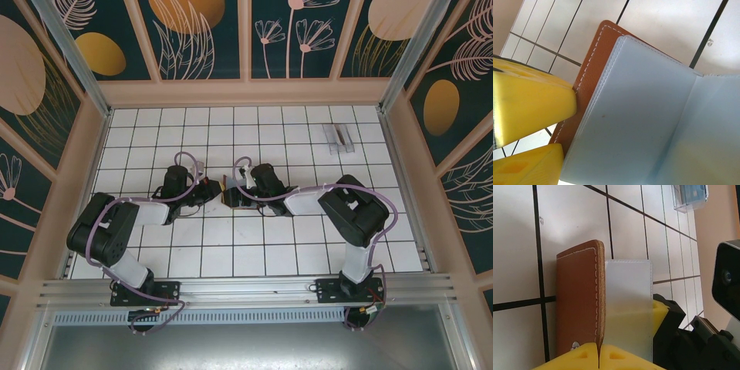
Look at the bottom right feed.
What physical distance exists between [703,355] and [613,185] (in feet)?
0.628

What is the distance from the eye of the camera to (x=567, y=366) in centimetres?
7.2

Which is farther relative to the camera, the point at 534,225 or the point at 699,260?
the point at 699,260

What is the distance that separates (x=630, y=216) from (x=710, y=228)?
498 mm

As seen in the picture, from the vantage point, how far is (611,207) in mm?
242

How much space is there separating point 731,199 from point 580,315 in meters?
0.712

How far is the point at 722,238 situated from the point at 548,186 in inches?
25.20

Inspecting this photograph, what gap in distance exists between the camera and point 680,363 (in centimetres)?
17.8

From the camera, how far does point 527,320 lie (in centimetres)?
13.6

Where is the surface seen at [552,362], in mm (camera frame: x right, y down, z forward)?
(-22, 29, 74)

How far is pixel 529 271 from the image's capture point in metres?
0.140

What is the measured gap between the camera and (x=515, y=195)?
0.135 metres

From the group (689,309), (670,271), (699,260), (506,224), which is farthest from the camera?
(699,260)

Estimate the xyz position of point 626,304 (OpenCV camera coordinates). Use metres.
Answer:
(0.006, 0.018, 0.150)

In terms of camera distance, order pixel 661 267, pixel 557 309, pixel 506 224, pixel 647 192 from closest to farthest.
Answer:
pixel 506 224 < pixel 557 309 < pixel 647 192 < pixel 661 267

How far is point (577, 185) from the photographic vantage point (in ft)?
0.633

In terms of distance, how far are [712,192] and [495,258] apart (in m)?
0.726

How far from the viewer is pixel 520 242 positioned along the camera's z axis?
136 millimetres

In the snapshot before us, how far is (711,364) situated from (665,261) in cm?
25.4

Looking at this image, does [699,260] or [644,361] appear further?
[699,260]

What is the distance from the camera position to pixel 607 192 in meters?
0.237

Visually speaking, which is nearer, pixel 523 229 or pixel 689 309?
pixel 523 229

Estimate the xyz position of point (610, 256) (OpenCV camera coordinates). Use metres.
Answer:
(-0.007, -0.022, 0.231)
